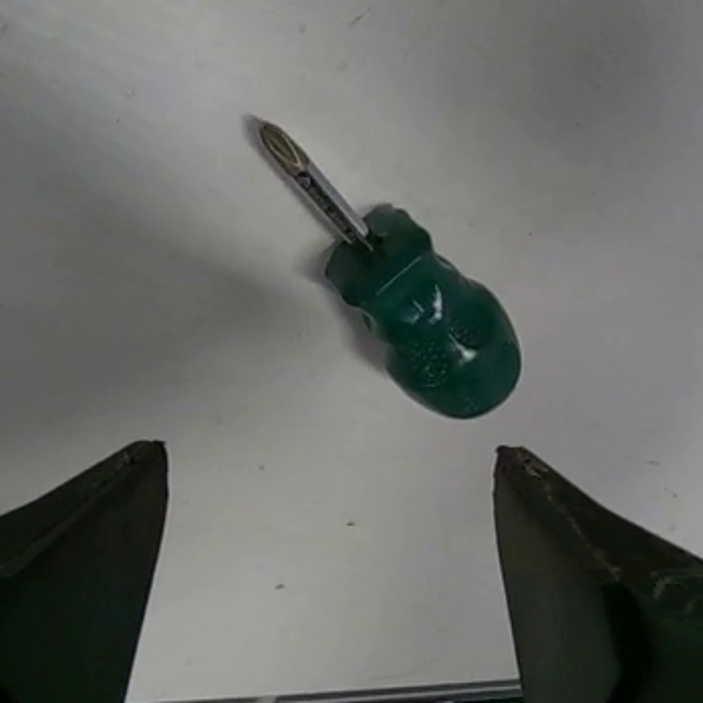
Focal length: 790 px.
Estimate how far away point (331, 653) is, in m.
0.328
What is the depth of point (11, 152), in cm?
14.9
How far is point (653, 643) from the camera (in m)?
0.068
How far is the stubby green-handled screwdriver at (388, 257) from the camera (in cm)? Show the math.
Actual span ≈ 2.5 cm
Edges: (339, 290), (425, 234)
Span in the image = √((425 − 339)² + (290 − 234)²) = 103 px
Depth = focal length × actual span ÷ span in the image = 790 × 2.5 ÷ 103 = 19.2 cm
